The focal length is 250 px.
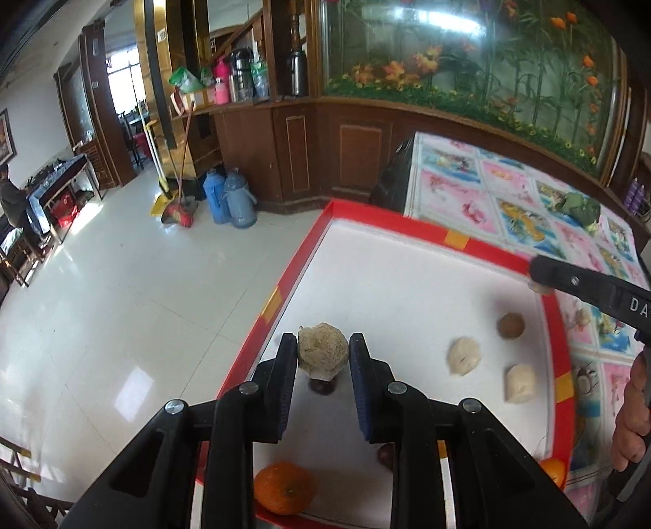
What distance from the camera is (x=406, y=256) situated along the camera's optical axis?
23.6 centimetres

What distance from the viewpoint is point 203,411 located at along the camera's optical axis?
0.066m

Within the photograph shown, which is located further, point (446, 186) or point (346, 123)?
point (346, 123)

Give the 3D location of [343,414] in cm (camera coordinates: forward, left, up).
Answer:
(14.3, -1.3, -8.8)

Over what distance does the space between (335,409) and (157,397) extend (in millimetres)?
1106

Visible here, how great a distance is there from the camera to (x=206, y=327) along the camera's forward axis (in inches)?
42.76

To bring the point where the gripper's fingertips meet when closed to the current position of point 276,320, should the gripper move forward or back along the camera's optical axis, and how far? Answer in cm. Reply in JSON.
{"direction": "forward", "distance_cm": 5.4}

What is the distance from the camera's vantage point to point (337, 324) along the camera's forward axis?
0.612 feet

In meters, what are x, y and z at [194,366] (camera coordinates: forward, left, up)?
(0.952, 0.566, -0.399)

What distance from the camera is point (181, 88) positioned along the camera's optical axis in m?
1.111

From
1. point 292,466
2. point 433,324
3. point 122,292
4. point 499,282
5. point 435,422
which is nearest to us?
point 435,422

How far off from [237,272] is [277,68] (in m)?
1.193

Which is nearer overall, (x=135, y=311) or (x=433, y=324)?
(x=433, y=324)

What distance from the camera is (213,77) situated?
1.225 meters

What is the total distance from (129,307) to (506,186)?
1740 mm

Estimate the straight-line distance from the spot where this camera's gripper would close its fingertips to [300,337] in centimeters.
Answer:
1.8

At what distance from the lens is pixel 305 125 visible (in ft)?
4.007

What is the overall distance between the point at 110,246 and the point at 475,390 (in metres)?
2.422

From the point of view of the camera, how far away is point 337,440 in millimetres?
131

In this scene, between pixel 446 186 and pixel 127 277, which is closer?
pixel 446 186

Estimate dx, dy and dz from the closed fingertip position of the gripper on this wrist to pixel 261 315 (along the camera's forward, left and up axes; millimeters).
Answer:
(32, 41, 8)

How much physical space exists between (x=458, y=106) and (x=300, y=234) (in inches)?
46.63

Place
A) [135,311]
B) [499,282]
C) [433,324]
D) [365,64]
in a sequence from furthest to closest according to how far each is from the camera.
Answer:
[135,311], [365,64], [499,282], [433,324]

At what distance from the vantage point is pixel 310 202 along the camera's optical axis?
159.7cm

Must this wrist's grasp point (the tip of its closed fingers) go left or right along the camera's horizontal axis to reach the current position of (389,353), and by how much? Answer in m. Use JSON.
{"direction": "right", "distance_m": 0.048}

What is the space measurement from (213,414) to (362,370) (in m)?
0.054

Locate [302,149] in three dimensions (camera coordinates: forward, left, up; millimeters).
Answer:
(1329, 116, 732)
